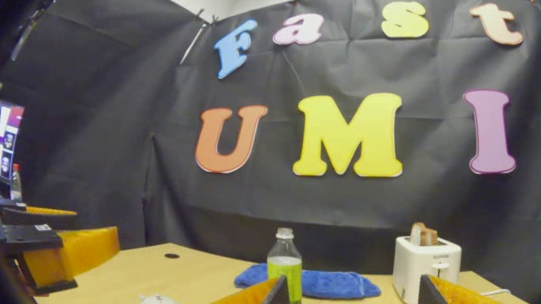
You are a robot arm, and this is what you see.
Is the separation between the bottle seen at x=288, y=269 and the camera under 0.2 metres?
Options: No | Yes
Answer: No
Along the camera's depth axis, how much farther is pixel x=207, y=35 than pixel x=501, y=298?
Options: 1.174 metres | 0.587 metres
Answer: 1.174 metres
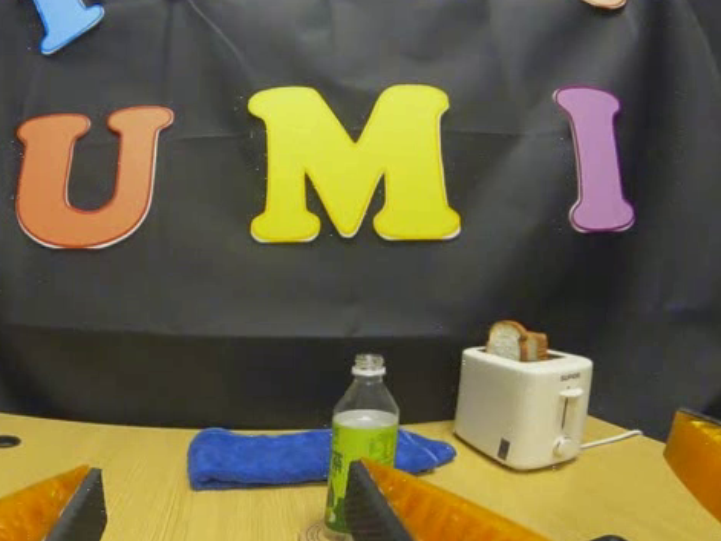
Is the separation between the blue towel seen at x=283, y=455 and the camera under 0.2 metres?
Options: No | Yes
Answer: No
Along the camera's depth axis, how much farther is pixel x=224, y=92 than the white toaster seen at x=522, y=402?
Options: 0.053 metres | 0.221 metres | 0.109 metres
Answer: 0.221 metres
